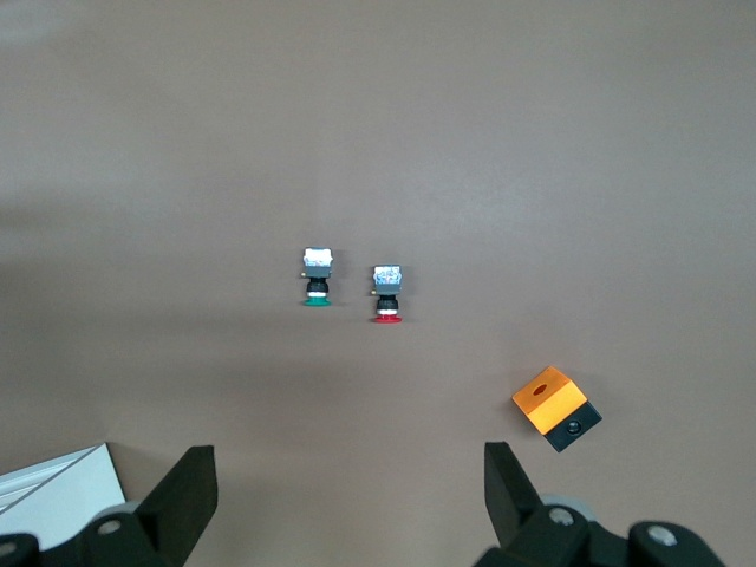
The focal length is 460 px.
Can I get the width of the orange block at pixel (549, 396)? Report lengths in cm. roughly 6.9 centimetres
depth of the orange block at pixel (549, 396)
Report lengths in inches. Roughly 22.4 inches from the viewpoint.
